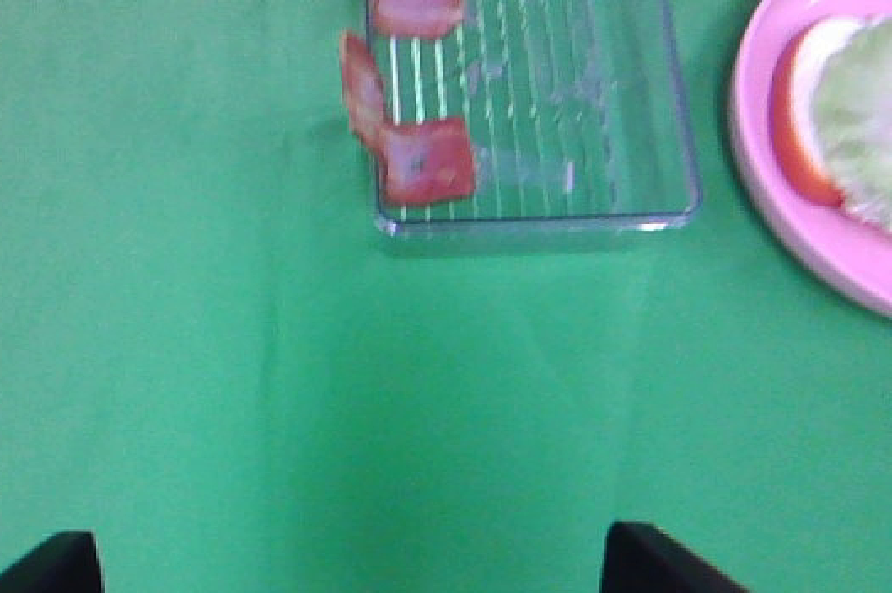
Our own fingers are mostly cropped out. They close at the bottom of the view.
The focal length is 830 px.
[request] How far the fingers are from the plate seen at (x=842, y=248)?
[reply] 13.9 in
